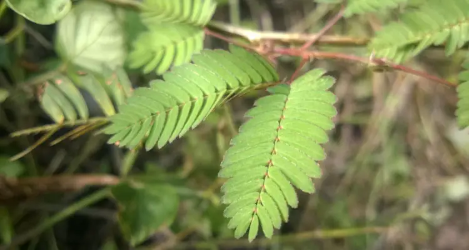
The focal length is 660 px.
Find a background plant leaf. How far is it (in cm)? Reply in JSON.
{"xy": [144, 208], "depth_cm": 18.0}
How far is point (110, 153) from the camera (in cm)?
22.1
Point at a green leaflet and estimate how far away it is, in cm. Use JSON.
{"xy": [186, 97], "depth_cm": 13.5}
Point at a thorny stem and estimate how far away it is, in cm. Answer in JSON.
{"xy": [332, 55], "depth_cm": 15.0}
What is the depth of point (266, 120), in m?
0.132
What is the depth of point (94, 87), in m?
0.160
